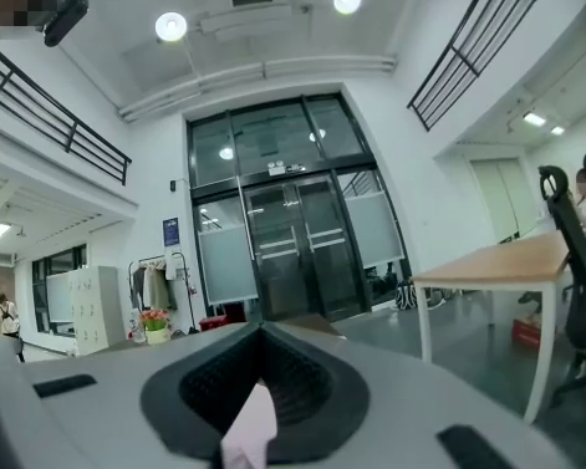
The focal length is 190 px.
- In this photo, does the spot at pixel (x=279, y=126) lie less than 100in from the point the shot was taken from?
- No
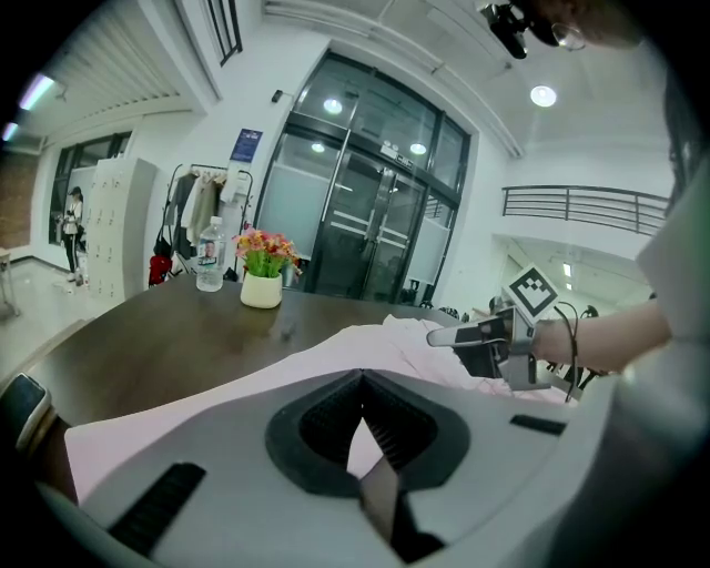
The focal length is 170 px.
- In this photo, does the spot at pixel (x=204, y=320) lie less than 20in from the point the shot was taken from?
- Yes
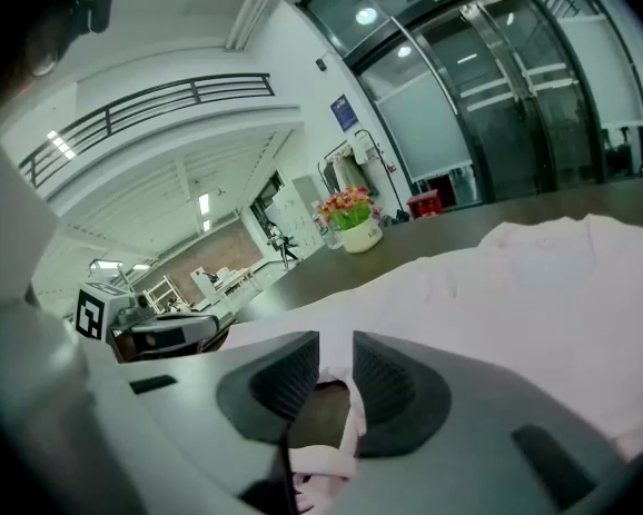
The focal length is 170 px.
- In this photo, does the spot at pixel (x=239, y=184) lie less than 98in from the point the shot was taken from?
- No
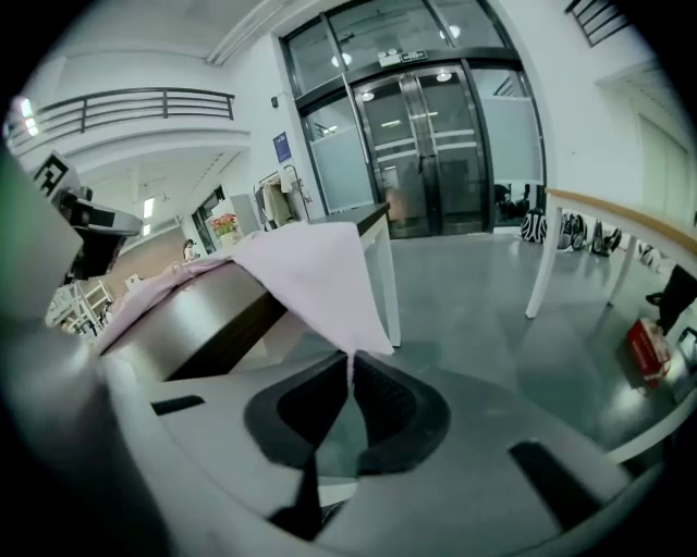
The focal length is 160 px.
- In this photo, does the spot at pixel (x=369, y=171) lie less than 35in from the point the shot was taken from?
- No
